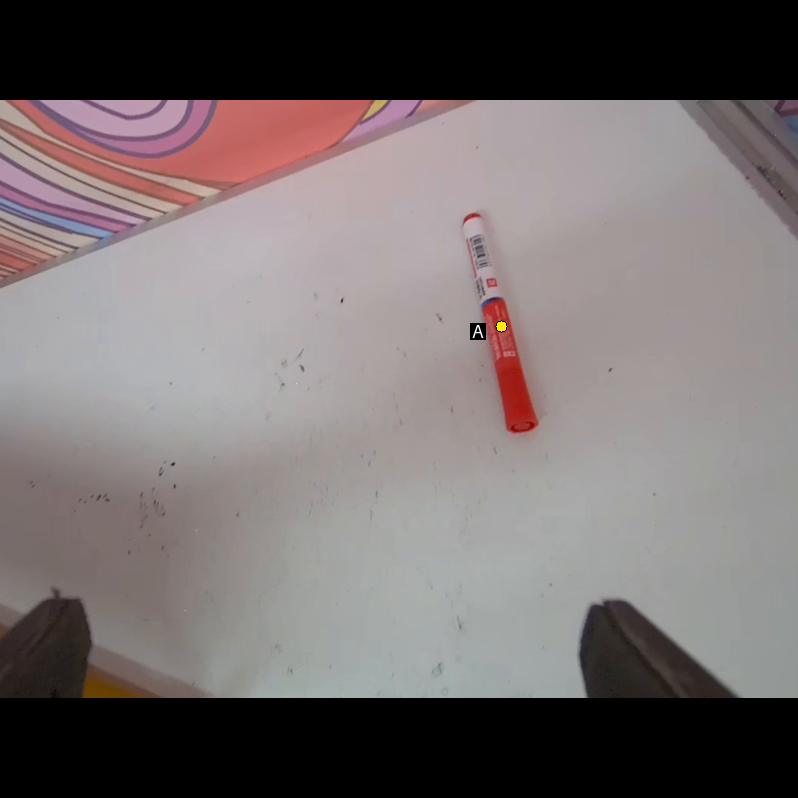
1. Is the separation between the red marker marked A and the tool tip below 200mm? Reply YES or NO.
NO
